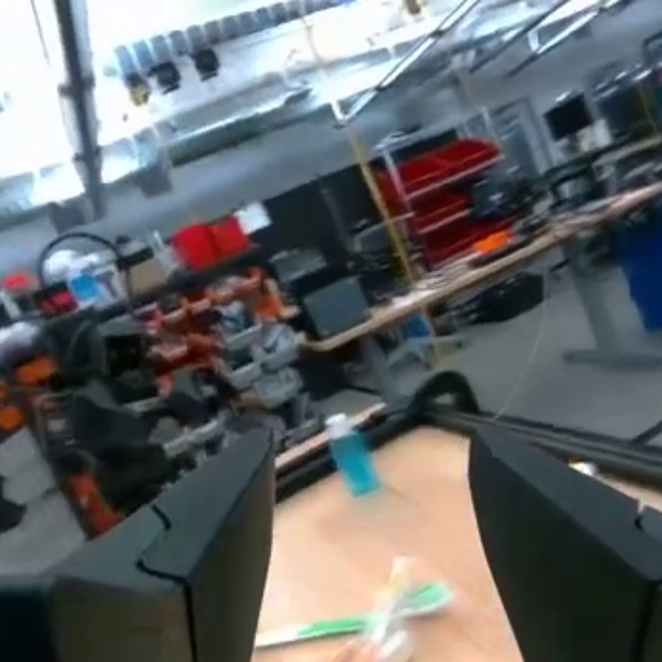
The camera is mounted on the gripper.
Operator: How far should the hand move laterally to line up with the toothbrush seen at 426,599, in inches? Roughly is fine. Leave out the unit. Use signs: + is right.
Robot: 3
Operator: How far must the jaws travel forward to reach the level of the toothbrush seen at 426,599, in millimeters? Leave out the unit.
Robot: 247
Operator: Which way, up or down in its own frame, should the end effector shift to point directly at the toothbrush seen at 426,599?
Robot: down
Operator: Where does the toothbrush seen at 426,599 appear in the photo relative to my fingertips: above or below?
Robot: below
